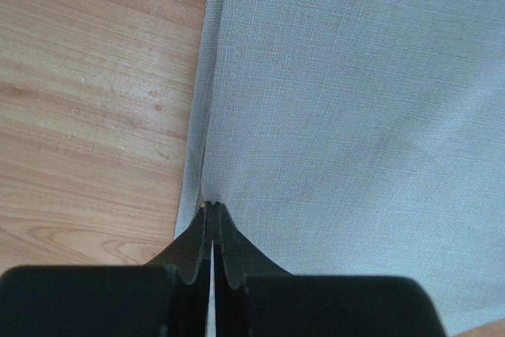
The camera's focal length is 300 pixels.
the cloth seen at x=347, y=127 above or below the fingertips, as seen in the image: above
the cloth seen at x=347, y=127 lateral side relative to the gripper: right
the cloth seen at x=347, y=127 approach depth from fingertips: 3 centimeters
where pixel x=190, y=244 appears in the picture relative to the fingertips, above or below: below
